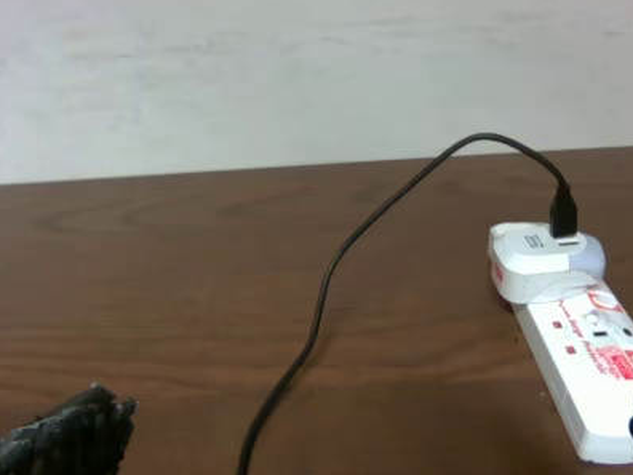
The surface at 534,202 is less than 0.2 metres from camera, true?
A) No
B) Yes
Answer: A
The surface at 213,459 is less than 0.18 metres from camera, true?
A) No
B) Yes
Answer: A
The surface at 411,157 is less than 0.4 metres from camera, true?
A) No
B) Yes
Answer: A
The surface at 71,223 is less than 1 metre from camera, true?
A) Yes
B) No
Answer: A
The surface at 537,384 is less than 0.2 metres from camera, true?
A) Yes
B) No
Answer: B
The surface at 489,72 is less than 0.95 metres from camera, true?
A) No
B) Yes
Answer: B
